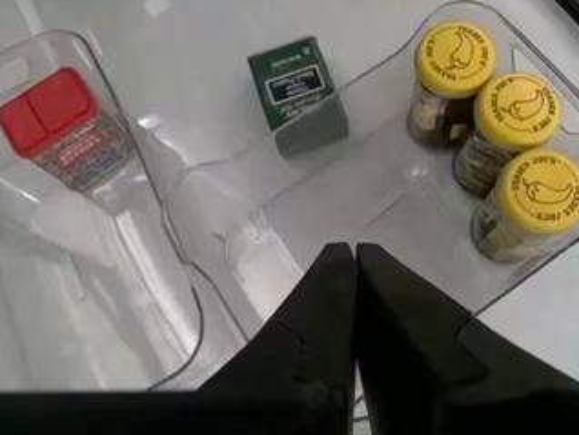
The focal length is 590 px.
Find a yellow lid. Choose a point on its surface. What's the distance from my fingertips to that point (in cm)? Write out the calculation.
Where the fingertips would meet: at (355, 267), depth ≈ 10.9 cm
Yellow lid: at (456, 53), depth ≈ 37.0 cm
Ahead = object depth - fingertip depth = 37.0 - 10.9 = 26.1 cm
Right of the fingertips ≈ 8.9 cm
Down from the fingertips ≈ -9.0 cm
Total distance = √(ahead² + right² + down²) = √(26.1² + 8.9² + (-9.0)²) = 29.0 cm
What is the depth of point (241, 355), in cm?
6.5
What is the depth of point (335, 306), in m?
0.08
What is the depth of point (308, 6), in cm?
53.0
